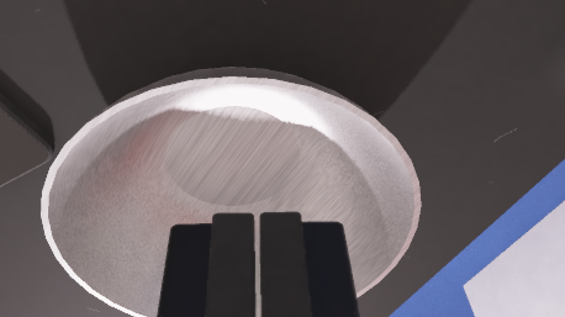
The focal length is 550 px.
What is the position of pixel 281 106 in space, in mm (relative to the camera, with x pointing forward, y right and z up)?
(276, 0, 26)

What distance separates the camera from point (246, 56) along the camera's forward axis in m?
0.261

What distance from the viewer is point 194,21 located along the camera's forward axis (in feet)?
0.809

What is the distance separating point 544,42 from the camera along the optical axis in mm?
271

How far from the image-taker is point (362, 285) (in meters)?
0.302

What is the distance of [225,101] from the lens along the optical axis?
272 millimetres

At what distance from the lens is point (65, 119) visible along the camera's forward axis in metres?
0.277

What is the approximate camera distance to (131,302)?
300 millimetres

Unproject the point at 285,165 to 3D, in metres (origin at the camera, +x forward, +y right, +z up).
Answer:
(0.306, 0.002, -0.004)

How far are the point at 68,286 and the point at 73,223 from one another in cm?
12.2

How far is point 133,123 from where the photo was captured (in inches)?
10.40

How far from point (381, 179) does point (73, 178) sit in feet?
0.487

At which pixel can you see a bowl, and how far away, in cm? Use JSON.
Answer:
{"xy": [223, 170], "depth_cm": 30.4}
